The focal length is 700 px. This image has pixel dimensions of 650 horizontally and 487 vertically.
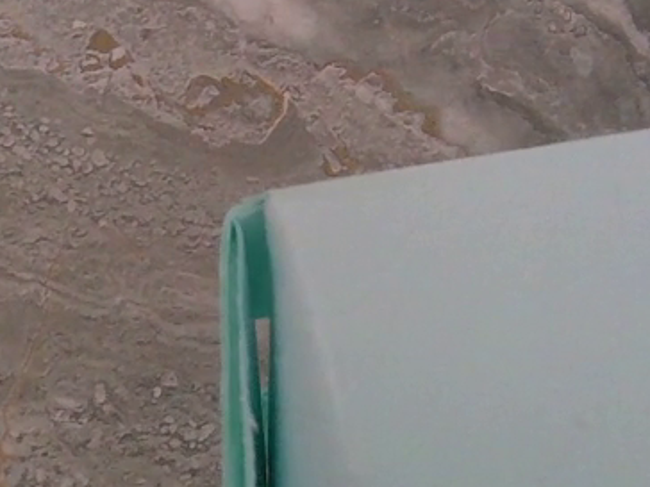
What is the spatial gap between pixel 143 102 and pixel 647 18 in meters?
0.126

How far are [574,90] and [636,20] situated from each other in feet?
0.088

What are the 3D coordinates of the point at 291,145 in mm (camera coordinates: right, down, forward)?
(-7, -21, 153)

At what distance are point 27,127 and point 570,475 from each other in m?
0.119

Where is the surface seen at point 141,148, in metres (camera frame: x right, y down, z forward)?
(-0.038, -0.020, 0.144)

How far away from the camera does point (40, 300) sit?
133mm

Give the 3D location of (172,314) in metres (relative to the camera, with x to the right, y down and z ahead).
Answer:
(-0.031, 0.014, 0.139)

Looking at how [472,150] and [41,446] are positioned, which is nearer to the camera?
[41,446]

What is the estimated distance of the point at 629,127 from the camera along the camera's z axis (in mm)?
176

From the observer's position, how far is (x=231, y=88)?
0.152 m

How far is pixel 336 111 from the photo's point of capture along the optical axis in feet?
0.515

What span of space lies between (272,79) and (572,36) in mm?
75

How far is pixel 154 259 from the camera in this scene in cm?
14.1

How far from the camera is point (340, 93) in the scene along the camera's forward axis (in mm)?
158

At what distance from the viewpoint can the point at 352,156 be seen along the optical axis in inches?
6.14

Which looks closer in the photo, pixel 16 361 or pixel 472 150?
pixel 16 361

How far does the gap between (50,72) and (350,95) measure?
2.52 inches

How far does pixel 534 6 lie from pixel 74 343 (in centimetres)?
13.2

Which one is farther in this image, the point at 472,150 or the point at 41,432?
the point at 472,150

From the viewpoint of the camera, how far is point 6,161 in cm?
13.6

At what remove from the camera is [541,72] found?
17.2cm
